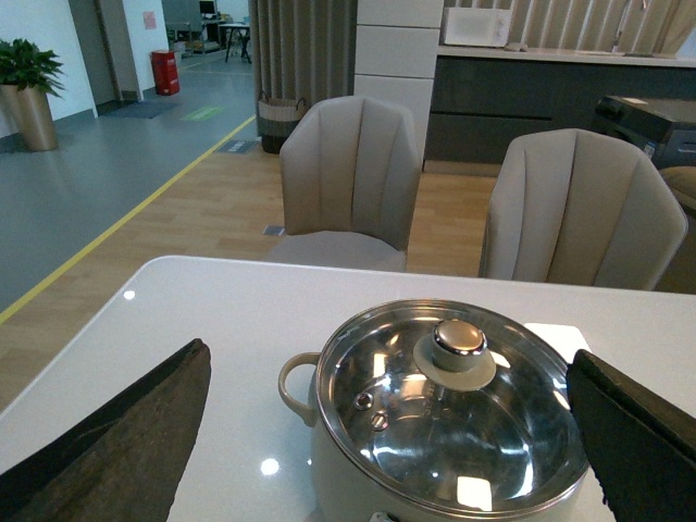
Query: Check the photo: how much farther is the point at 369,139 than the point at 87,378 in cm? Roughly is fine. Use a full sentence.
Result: From the camera, the point at 369,139 is more distant than the point at 87,378 by 91 cm.
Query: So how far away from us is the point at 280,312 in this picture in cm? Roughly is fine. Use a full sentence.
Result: The point at 280,312 appears at a camera distance of 71 cm.
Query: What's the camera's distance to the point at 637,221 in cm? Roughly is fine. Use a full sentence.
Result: The z-distance from the camera to the point at 637,221 is 109 cm.
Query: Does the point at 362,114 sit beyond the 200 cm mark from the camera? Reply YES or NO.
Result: NO
